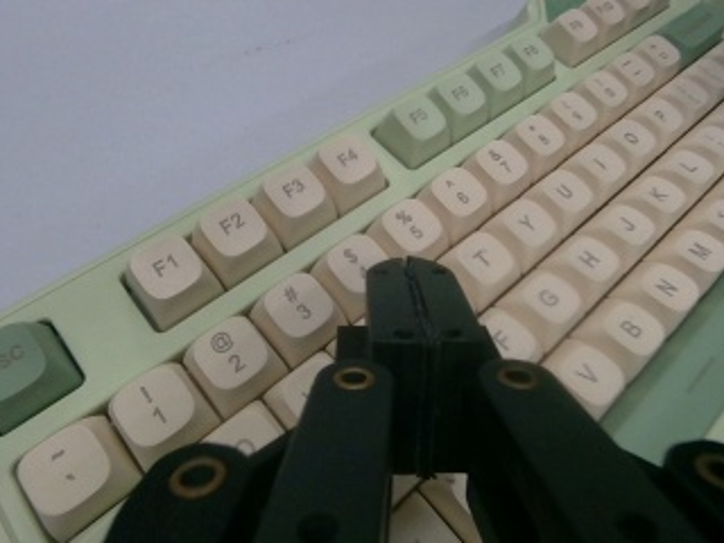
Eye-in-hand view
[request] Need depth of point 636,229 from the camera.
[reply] 14.2cm.
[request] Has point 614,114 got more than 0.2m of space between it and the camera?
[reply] No.
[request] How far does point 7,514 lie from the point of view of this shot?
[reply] 9.4cm.
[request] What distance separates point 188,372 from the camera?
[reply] 11.2cm.
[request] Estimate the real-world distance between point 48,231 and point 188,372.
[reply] 9.2cm.
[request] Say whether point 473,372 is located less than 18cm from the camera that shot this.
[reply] Yes.
